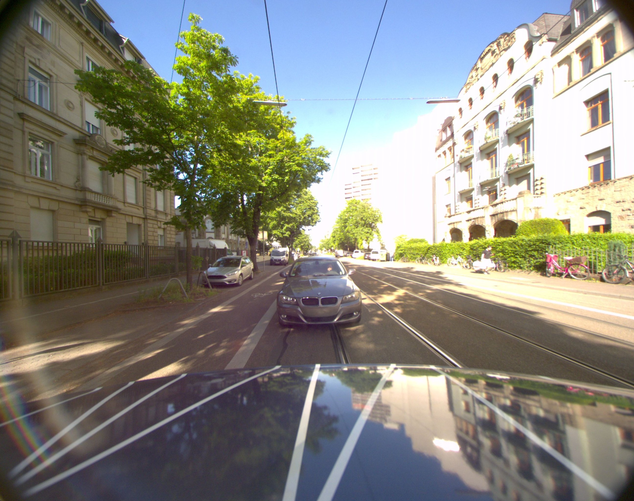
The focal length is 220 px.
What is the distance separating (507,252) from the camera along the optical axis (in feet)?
42.7

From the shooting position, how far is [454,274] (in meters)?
14.2

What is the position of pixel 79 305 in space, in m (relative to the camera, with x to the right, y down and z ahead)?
(-7.69, 1.70, 7.16)

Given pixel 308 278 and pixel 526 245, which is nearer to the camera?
pixel 308 278

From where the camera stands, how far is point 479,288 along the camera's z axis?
9377mm

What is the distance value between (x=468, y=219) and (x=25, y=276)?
1138 inches

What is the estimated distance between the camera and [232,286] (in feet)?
34.7

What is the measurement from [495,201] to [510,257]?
11.1 m

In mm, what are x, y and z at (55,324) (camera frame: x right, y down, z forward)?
(-6419, 1740, 5434)

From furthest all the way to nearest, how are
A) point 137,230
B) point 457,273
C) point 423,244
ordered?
point 423,244 → point 137,230 → point 457,273

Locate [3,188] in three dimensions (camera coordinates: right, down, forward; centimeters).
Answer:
(-1449, -296, 1025)

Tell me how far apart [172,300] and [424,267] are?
19.6 meters

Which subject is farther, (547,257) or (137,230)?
(137,230)

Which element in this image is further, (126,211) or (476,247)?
(126,211)

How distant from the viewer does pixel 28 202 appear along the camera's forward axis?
11423 millimetres

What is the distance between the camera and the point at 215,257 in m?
19.7

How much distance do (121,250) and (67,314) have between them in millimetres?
4762

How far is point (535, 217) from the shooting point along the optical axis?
16.2 metres

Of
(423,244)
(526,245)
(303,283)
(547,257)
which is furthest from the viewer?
(423,244)

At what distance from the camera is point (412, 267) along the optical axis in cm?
2111

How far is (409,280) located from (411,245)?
51.3 ft

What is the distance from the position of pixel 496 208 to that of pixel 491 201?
12.3 feet

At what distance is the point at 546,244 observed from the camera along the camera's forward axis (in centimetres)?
1093
